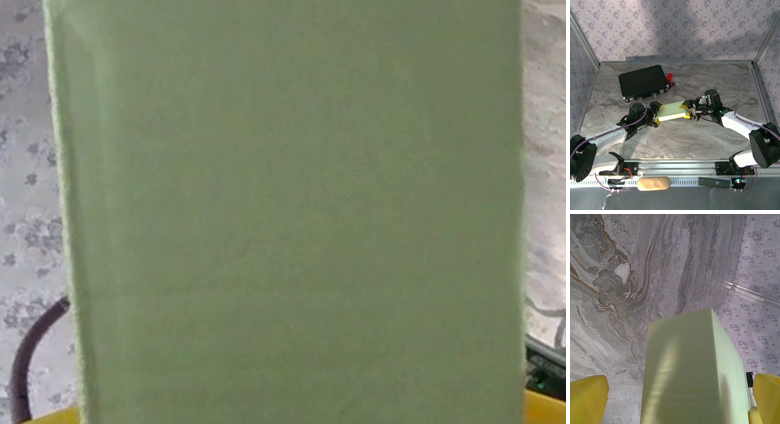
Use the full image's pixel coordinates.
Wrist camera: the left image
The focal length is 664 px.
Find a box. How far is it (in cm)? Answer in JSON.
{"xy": [289, 215], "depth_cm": 6.0}
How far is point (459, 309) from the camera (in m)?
0.061
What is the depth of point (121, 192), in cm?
6.0
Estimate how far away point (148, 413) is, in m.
0.062
